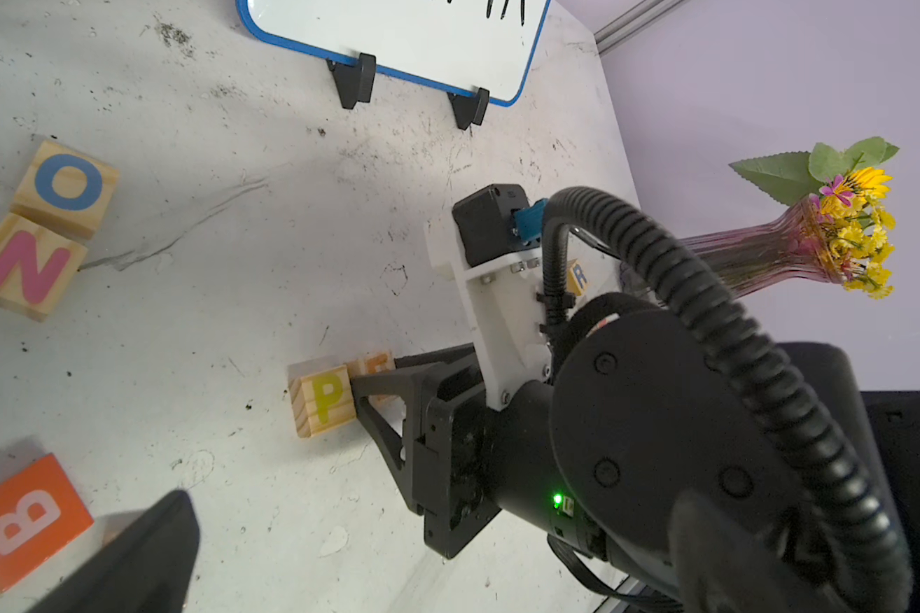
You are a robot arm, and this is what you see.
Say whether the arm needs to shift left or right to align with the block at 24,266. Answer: From what I can see, left.
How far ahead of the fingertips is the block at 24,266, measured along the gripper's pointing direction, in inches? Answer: Around 4 in forward.
